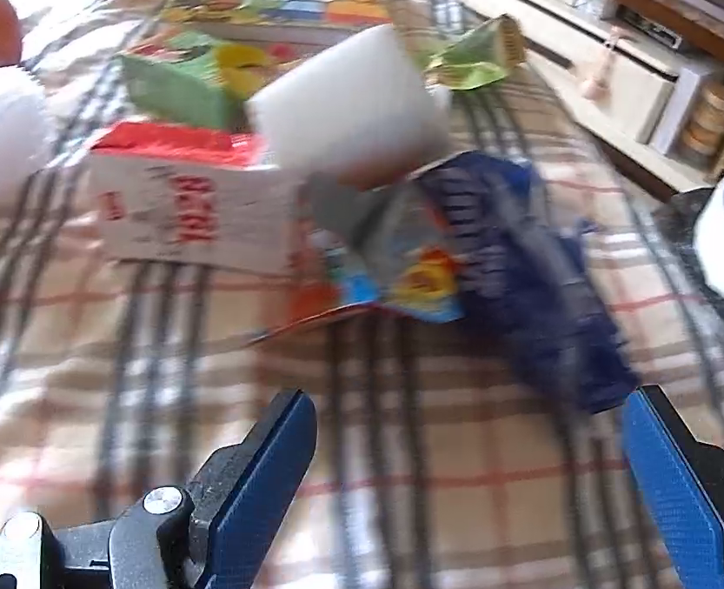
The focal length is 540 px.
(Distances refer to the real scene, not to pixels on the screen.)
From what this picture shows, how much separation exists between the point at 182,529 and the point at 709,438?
0.628 ft

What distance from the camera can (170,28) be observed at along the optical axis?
0.953ft

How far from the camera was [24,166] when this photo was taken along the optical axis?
20.7 cm

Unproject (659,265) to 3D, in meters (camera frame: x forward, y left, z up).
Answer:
(0.231, -0.142, 0.013)

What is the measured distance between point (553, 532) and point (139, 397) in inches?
5.57

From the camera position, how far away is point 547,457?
170 millimetres

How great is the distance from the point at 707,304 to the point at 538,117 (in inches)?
6.23

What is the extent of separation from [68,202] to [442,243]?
6.91 inches

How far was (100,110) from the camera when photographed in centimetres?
27.3

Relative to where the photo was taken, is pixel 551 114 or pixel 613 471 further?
pixel 551 114

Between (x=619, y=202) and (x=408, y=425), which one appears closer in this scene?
(x=408, y=425)

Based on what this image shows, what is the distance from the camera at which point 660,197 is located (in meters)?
1.09

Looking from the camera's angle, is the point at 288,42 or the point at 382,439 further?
the point at 288,42

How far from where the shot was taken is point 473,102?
0.31 m

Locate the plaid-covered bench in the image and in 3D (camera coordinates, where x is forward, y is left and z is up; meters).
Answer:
[56,380], at (0.166, 0.109, -0.031)

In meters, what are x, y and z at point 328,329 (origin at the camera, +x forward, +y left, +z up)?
(0.194, 0.012, -0.013)

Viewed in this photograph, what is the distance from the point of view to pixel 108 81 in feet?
0.96

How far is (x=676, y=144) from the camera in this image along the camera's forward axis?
1.03 meters

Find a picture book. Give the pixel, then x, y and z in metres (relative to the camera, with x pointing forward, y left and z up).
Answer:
(287,2), at (0.337, 0.060, 0.202)
